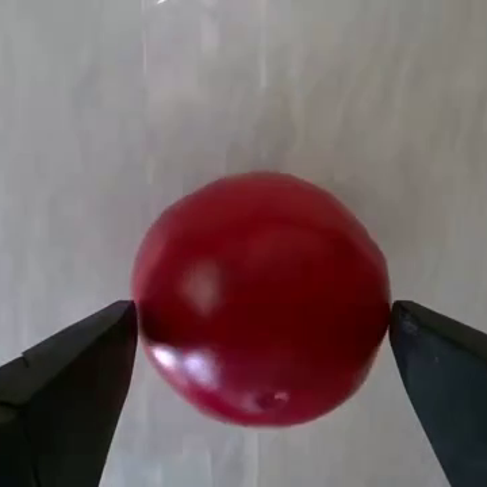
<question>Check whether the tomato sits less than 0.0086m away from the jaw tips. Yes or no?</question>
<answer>no</answer>
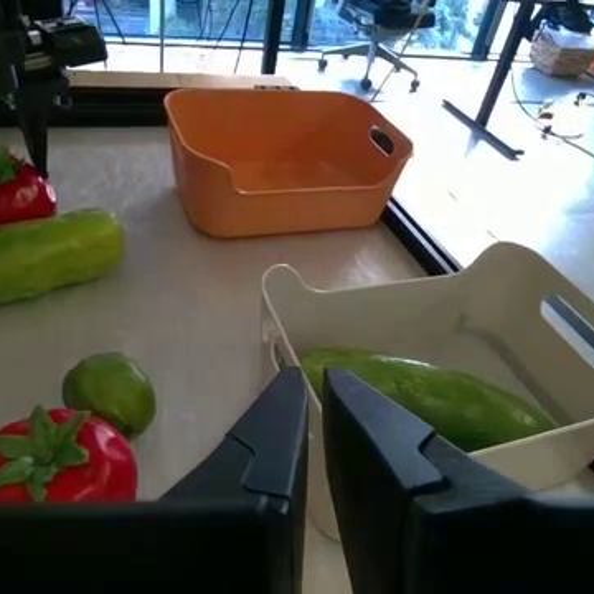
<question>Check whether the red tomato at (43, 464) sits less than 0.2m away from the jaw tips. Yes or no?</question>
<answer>yes</answer>
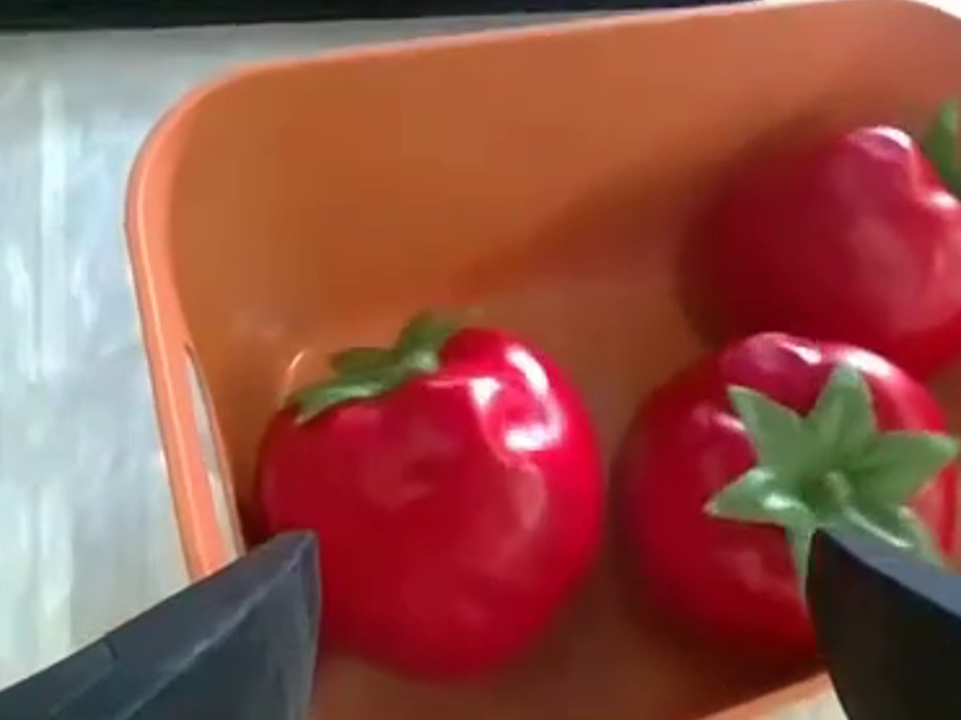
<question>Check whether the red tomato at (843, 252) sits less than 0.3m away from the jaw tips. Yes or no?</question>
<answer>yes</answer>
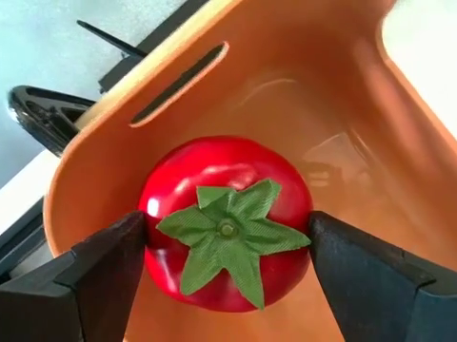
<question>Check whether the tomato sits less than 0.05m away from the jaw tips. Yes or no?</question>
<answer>yes</answer>
